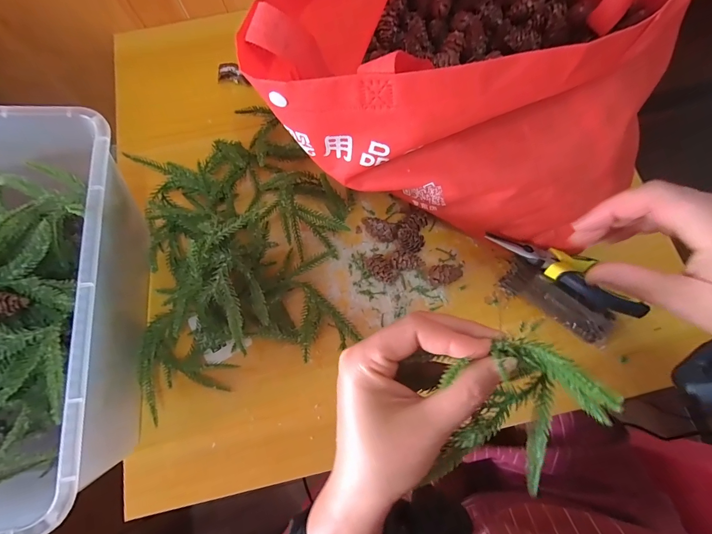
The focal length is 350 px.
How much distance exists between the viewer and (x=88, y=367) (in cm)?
23.6

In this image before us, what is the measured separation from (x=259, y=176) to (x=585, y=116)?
0.335m

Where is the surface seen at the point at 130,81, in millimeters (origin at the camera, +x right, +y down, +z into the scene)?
(-290, -238, 488)

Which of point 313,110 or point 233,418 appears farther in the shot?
point 233,418

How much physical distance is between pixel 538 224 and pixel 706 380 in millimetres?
165

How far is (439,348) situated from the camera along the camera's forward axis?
172 millimetres

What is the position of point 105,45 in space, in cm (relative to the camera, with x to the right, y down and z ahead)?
(-35.1, -31.1, 53.7)

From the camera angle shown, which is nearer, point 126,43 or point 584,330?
point 584,330

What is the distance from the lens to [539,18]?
14.18 inches

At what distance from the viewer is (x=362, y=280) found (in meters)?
0.374

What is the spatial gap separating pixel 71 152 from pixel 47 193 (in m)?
0.039

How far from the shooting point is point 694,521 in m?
0.315

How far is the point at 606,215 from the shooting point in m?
0.196

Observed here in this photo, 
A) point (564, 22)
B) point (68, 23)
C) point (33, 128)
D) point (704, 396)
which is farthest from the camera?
point (68, 23)

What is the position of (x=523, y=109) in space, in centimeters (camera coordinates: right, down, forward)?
(13.9, -12.8, 29.0)

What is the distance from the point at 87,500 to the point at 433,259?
1.940 feet

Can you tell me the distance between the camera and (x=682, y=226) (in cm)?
17.4

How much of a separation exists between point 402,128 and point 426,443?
200 millimetres

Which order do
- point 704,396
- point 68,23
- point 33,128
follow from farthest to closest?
point 68,23 > point 33,128 > point 704,396

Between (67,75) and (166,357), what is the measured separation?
498 millimetres

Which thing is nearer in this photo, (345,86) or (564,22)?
(345,86)

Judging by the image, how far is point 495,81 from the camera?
0.221 meters

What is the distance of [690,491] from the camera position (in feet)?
1.025
